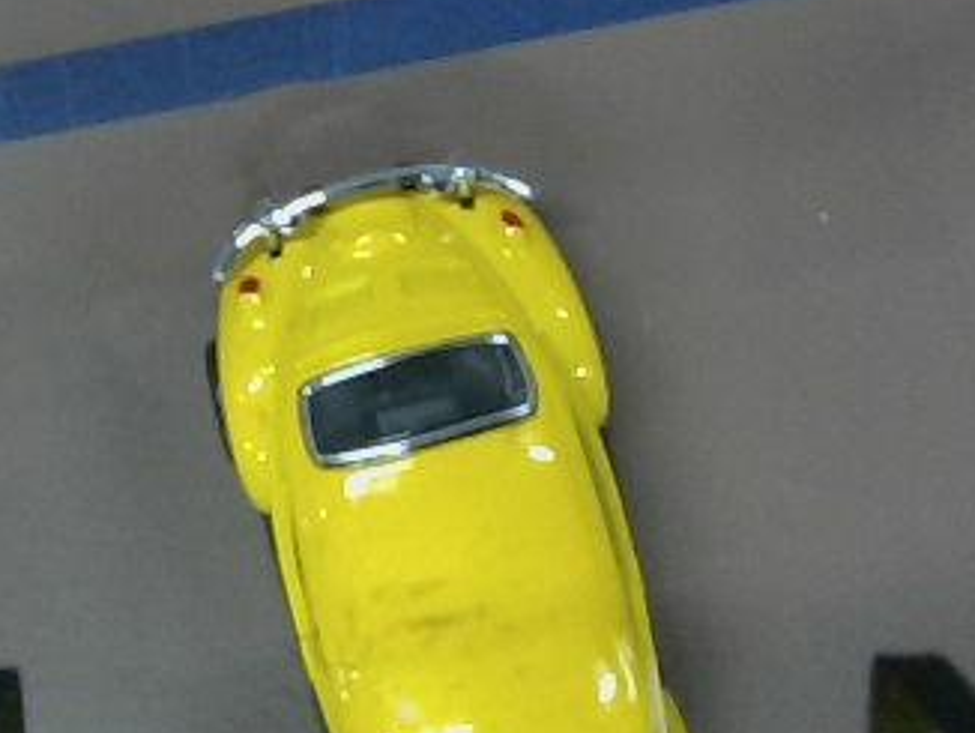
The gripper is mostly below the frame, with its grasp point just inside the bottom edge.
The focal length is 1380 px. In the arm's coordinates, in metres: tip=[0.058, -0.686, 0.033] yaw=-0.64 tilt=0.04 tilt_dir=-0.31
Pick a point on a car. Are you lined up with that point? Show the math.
Car: pixel (405, 354)
Going straight down, the gripper lands at: (438, 691)
Offset right in the picture ≈ -0.003 m
Offset up in the picture ≈ 0.040 m
Picture right, in the arm's axes = (cos(yaw), sin(yaw)) = (cos(-0.64), sin(-0.64)) = (0.802, -0.597)
Picture up, in the arm's axes = (-sin(yaw), cos(yaw)) = (0.597, 0.802)
Move = offset right × picture right + offset up × picture up = -0.003 × (0.802, -0.597) + 0.040 × (0.597, 0.802) = (0.021, 0.034) m
New position = tip + move = (0.058, -0.686) + (0.021, 0.034) = (0.079, -0.652) m
Distance to move = √(0.021² + 0.034²) = 0.040 m
Lined up (within 0.02 m)? 0.040 ≥ 0.02, so no
